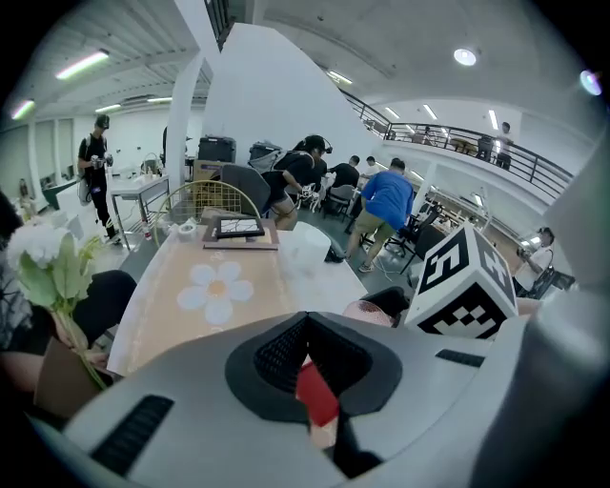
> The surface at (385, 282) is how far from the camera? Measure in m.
I'd estimate 1.580 metres.
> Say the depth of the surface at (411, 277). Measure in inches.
It's roughly 5.1 inches from the lens.
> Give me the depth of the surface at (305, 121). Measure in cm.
244.0 centimetres.
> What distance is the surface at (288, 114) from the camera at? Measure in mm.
It's about 2248 millimetres away.
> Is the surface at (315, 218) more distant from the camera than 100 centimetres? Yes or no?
yes
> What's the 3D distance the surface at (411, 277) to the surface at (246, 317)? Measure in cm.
My estimate is 29.1 centimetres.
